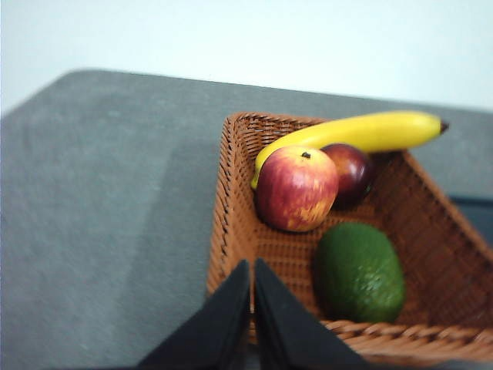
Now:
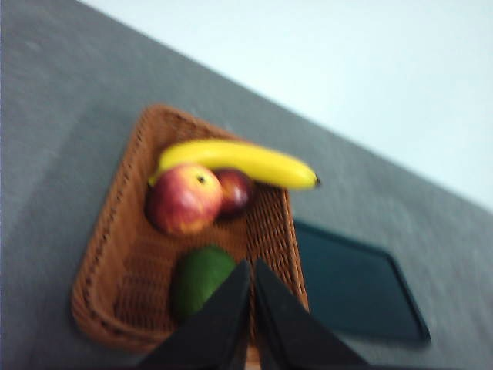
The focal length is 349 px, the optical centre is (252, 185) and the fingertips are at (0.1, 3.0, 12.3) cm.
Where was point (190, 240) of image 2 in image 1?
[316, 233]
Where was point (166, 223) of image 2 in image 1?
[285, 215]
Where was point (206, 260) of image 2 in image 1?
[347, 234]
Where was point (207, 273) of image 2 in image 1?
[355, 247]
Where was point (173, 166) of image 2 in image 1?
[272, 152]
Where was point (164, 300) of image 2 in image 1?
[312, 301]
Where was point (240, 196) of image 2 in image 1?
[357, 170]
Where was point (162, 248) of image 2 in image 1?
[288, 248]
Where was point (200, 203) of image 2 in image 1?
[315, 178]
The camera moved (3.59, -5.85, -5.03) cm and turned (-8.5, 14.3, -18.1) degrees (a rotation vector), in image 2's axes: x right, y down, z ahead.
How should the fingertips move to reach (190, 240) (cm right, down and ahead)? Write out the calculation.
Same point in image 1: (316, 233)
Lens distortion: small
Corrected for the turn = (316, 233) rotated by (8.5, -14.3, 18.1) degrees = (220, 185)
Disparity in y = 185 - 240 = -55 px
Pixels from centre = 185 - 185 = 0 px
Depth = (focal length * move down - pixels from centre * move ahead) / disparity = (349 * (-5.85) - 0 * (-5.03)) / (-55) = (-2041.65 - 0) / (-55) = -2041.65 / (-55) = 37.1 cm
Right of the camera = (x - centre x) * depth / focal length = (190 - 252) * 37.1 / 349 = -6.6 cm
Down from the camera = (y - centre y) * depth / focal length = (240 - 185) * 37.1 / 349 = 5.8 cm
Offset = (right, down, depth) - fingertips = (-6.6, 5.8, 37.1) - (0.1, 3.0, 12.3) = (-6.7, 2.8, 24.8) cm
Would closing now pinch that exact spot? no
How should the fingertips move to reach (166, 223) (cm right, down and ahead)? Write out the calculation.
Same point in image 1: (285, 215)
Lens distortion: small
Corrected for the turn = (285, 215) rotated by (8.5, -14.3, 18.1) degrees = (196, 159)
Disparity in y = 159 - 223 = -64 px
Pixels from centre = 159 - 185 = -26 px
Depth = (focal length * move down - pixels from centre * move ahead) / disparity = (349 * (-5.85) - (-26) * (-5.03)) / (-64) = (-2041.65 - 130.78) / (-64) = -2172.43 / (-64) = 33.9 cm
Right of the camera = (x - centre x) * depth / focal length = (166 - 252) * 33.9 / 349 = -8.4 cm
Down from the camera = (y - centre y) * depth / focal length = (223 - 185) * 33.9 / 349 = 3.7 cm
Offset = (right, down, depth) - fingertips = (-8.4, 3.7, 33.9) - (0.1, 3.0, 12.3) = (-8.5, 0.7, 21.6) cm
Would closing now pinch that exact spot? no
